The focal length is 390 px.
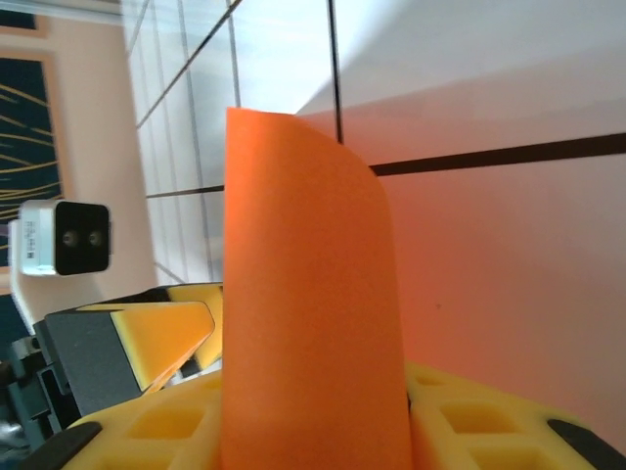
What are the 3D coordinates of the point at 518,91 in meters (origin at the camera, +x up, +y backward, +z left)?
(0.034, -0.088, -0.047)

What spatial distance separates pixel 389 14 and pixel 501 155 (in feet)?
0.19

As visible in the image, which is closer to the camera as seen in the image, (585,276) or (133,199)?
(585,276)

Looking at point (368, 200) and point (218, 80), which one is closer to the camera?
point (368, 200)

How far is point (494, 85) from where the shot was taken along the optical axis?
3.64 inches

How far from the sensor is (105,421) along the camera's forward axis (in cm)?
6.5

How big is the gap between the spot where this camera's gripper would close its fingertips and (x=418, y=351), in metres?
0.05

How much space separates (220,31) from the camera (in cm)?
23.8

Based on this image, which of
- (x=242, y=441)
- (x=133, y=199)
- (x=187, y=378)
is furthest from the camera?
(x=133, y=199)

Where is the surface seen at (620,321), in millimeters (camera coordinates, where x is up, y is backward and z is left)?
(-17, -77, -62)

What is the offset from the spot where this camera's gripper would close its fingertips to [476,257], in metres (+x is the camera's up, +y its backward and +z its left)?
(0.030, -0.011, -0.042)

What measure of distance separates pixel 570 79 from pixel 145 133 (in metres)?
0.53

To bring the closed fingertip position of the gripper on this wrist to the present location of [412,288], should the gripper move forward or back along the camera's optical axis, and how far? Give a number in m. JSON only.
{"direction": "forward", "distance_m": 0.033}

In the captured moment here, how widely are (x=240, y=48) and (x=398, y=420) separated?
212 millimetres

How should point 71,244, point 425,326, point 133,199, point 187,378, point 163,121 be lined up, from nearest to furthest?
point 425,326
point 71,244
point 187,378
point 163,121
point 133,199

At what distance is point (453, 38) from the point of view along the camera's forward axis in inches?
3.94

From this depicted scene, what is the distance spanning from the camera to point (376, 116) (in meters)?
0.13

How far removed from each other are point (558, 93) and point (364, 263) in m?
0.06

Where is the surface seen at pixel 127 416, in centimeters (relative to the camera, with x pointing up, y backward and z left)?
(-3.1, -6.6, 3.2)

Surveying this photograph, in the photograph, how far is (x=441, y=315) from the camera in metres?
0.12

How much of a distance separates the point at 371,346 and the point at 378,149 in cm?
8.5

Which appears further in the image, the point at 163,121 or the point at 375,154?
the point at 163,121

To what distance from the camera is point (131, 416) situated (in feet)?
0.22

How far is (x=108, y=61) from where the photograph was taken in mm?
627

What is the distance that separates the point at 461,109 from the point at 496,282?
46 millimetres

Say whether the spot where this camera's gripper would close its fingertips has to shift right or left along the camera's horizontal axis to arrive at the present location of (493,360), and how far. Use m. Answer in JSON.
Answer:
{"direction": "right", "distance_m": 0.047}

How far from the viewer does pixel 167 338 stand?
0.17m
